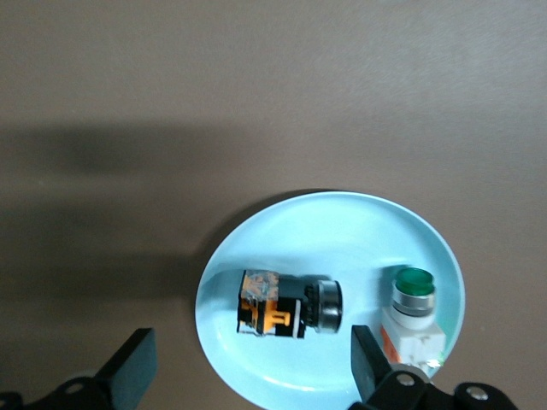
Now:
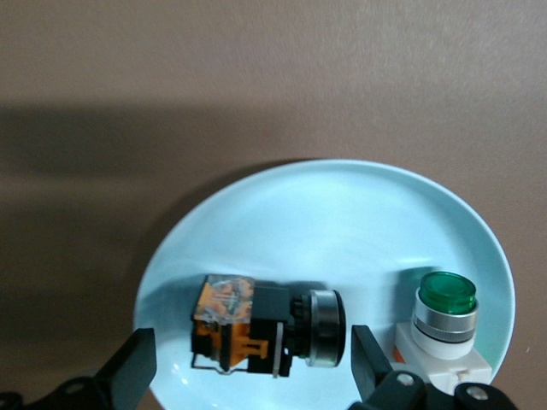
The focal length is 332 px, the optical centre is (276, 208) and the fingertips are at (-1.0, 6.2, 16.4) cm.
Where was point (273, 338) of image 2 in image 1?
[293, 311]
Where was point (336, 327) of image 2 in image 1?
[336, 305]
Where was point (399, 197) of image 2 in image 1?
[380, 215]
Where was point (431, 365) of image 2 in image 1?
[403, 332]
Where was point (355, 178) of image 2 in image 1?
[349, 202]
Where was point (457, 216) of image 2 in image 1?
[420, 229]
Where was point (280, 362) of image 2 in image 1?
[298, 328]
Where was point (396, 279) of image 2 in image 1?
[379, 274]
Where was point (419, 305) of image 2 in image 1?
[395, 291]
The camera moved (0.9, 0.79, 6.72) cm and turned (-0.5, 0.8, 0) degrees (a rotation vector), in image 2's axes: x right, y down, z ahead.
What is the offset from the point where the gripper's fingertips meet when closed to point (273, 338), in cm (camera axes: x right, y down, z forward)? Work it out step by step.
Match in image 1: (293, 311)
Lens distortion: small
Corrected for the turn = (293, 311) rotated by (0.5, -0.8, 0) degrees = (288, 308)
Parallax in y = 308 − 338 = -30 px
Pixels from centre = 308 − 208 = 100 px
Depth = (focal length × move down − pixels from centre × move ahead) ÷ parallax = (332 × 0.79 − 100 × 6.72) ÷ (-30) = (262.28 − 672) ÷ (-30) = -409.72 ÷ (-30) = 13.7 cm
Right of the camera = (x − centre x) × depth ÷ focal length = (273 − 276) × 13.7 ÷ 332 = -0.1 cm
Down from the camera = (y − centre y) × depth ÷ focal length = (338 − 208) × 13.7 ÷ 332 = 5.4 cm
From the fingertips = (right, down, depth) − fingertips = (-0.1, 5.4, 13.7) − (-1.0, 6.2, 16.4) = (0.9, -0.8, -2.7) cm
Is that point where the fingertips would close? maybe
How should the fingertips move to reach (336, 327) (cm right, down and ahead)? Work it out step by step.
Match in image 1: (336, 305)
Lens distortion: small
Corrected for the turn = (336, 305) rotated by (0.5, -0.8, 0) degrees = (331, 302)
Parallax in y = 302 − 327 = -25 px
Pixels from centre = 302 − 208 = 94 px
Depth = (focal length × move down − pixels from centre × move ahead) ÷ parallax = (332 × 0.79 − 94 × 6.72) ÷ (-25) = (262.28 − 631.68) ÷ (-25) = -369.4 ÷ (-25) = 14.8 cm
Right of the camera = (x − centre x) × depth ÷ focal length = (336 − 276) × 14.8 ÷ 332 = 2.7 cm
Down from the camera = (y − centre y) × depth ÷ focal length = (327 − 208) × 14.8 ÷ 332 = 5.3 cm
From the fingertips = (right, down, depth) − fingertips = (2.7, 5.3, 14.8) − (-1.0, 6.2, 16.4) = (3.7, -0.9, -1.6) cm
Is that point where the fingertips would close? maybe
